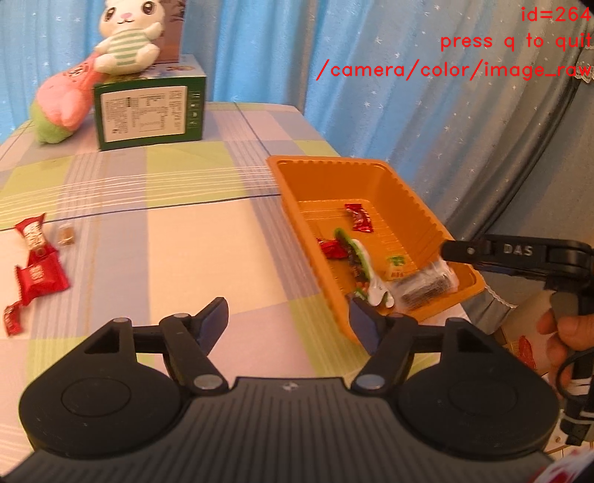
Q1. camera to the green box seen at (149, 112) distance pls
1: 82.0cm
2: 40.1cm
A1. 2

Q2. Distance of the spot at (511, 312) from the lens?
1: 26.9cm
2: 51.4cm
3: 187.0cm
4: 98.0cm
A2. 4

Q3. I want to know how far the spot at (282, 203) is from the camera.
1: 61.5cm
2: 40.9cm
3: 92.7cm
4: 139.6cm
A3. 2

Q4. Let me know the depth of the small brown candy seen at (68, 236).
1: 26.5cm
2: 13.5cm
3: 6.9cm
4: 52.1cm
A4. 1

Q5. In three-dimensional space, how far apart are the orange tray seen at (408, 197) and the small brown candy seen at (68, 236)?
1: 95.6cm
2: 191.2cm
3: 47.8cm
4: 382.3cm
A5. 3

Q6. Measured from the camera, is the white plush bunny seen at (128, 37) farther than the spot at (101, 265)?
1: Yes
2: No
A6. 1

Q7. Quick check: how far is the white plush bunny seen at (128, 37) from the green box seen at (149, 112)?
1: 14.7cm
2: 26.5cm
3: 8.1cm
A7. 1

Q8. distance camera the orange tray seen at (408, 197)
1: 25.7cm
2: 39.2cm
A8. 2

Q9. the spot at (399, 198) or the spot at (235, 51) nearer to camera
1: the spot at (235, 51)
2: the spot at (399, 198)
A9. 2

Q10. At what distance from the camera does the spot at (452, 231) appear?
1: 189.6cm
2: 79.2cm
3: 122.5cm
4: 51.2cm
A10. 3

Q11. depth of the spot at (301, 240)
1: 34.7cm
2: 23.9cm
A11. 1

